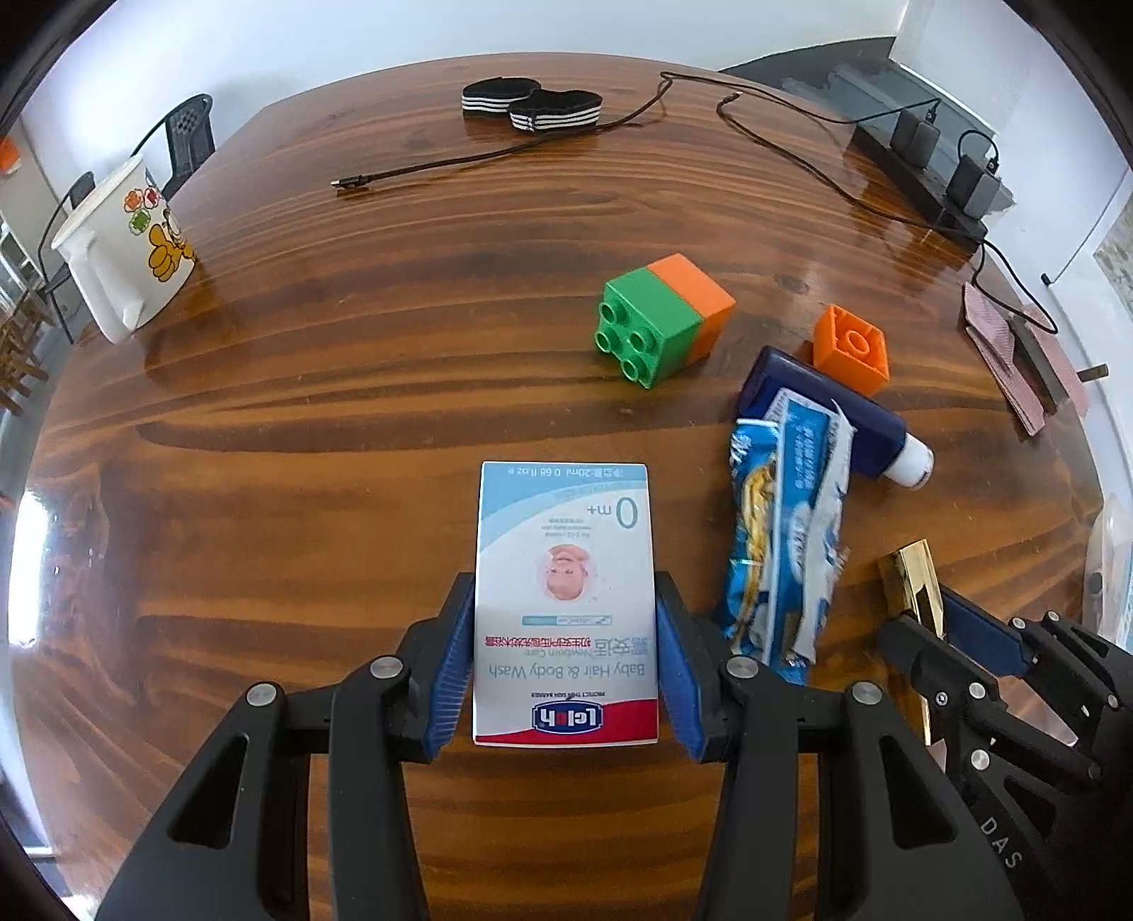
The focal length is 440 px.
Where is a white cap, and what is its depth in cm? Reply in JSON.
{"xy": [911, 471], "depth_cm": 12.9}
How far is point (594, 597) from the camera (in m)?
0.103
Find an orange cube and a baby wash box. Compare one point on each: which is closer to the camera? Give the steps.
Orange cube: at (851, 356), depth ~ 15.2 cm
Baby wash box: at (564, 660), depth ~ 9.7 cm
Comparison: 9.7 < 15.2
Closer to the camera: baby wash box
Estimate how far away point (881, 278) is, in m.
0.208
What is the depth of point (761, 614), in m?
0.109
